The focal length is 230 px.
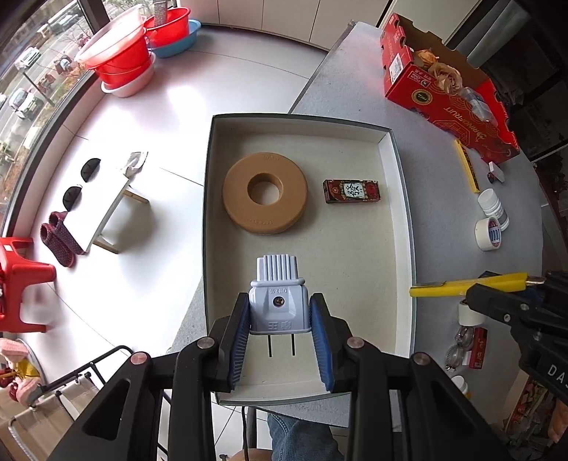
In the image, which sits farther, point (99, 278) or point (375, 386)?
point (99, 278)

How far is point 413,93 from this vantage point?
25.6 cm

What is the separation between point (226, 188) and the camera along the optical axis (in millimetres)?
209

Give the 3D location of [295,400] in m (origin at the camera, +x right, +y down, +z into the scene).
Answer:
(0.012, 0.157, 0.167)

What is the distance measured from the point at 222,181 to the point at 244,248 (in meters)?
0.072

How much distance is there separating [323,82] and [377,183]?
0.176 meters

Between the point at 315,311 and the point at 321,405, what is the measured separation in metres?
0.191

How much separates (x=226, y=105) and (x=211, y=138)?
81.3 centimetres

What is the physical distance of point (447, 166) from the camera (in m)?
0.283

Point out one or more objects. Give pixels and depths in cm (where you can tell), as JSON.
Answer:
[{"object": "shallow beige tray", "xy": [392, 228], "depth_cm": 24.4}, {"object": "tan ring disc", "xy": [265, 194]}, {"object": "grey-blue electric plug", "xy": [278, 290], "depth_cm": 11.0}, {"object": "small red box", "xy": [351, 191], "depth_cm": 23.1}]

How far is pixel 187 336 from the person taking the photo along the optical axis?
0.639 ft

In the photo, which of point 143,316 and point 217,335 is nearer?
point 217,335

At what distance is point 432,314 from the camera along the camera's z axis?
235 millimetres

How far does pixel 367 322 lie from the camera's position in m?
0.219

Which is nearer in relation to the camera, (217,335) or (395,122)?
(217,335)

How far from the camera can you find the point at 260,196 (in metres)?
0.227

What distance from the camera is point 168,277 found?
70.4 centimetres

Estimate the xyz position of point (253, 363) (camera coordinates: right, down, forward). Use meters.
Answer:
(-0.030, 0.133, 0.197)
